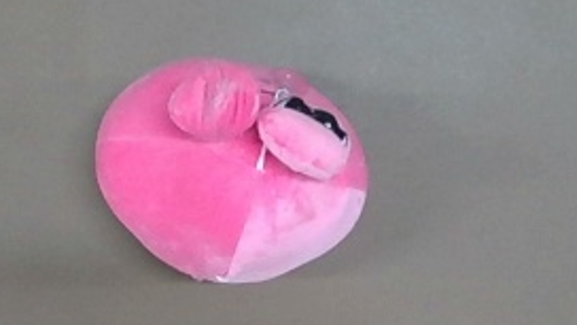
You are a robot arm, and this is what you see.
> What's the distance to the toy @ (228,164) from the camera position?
49.5 centimeters
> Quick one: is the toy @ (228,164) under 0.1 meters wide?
no
